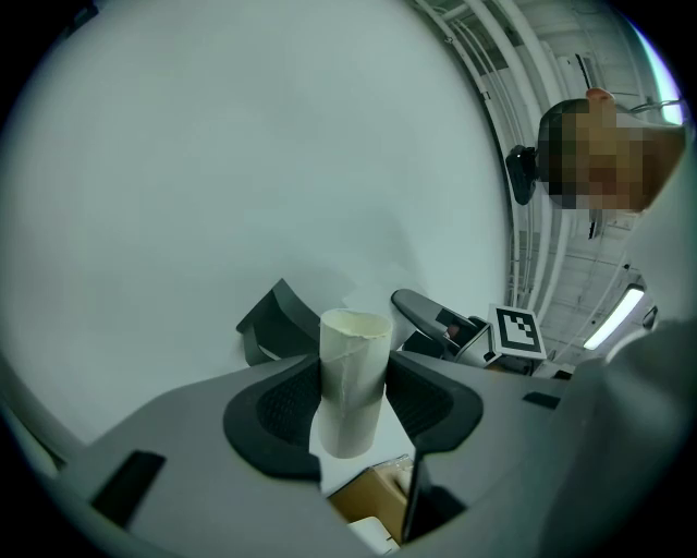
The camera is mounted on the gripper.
[request] Which is more close to camera, the empty cardboard tube at 352,375 or pixel 362,241?
[reply] the empty cardboard tube at 352,375
[request] What is the depth value of pixel 342,320 (cm)?
[reply] 9.7 centimeters
[request] Roughly how far is the empty cardboard tube at 352,375 from pixel 413,314 in the actual scene (cm)?
[reply] 13.6 centimeters
